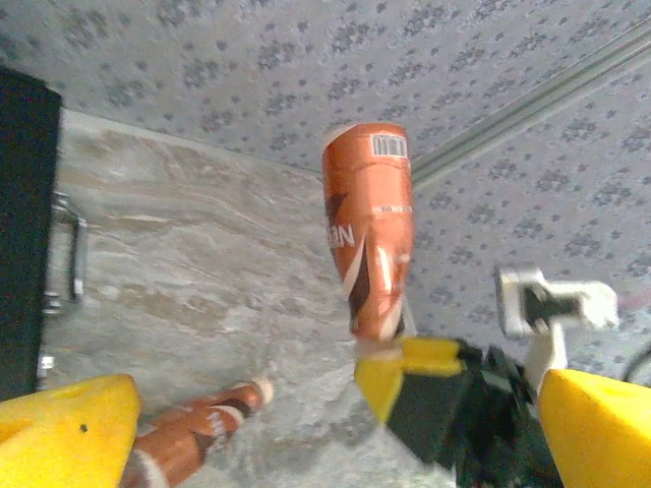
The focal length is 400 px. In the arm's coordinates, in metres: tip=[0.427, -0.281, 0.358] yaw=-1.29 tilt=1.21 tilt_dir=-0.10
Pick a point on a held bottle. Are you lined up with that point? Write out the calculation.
Held bottle: pixel (368, 239)
Where the gripper would land, going straight down: (16, 478)
Gap right in the picture ≈ 0.084 m
Gap up in the picture ≈ 0.116 m
Picture right, in the arm's axes = (cos(yaw), sin(yaw)) = (cos(-1.29), sin(-1.29)) = (0.277, -0.961)
Picture up, in the arm's axes = (-sin(yaw), cos(yaw)) = (0.961, 0.277)
Move = gap right × picture right + gap up × picture up = 0.084 × (0.277, -0.961) + 0.116 × (0.961, 0.277) = (0.135, -0.049) m
Target = tip + move = (0.427, -0.281) + (0.135, -0.049) = (0.562, -0.330) m
Length of the move = √(0.135² + (-0.049)²) = 0.144 m
Lined up (within 0.02 m)? 0.144 ≥ 0.02, so no
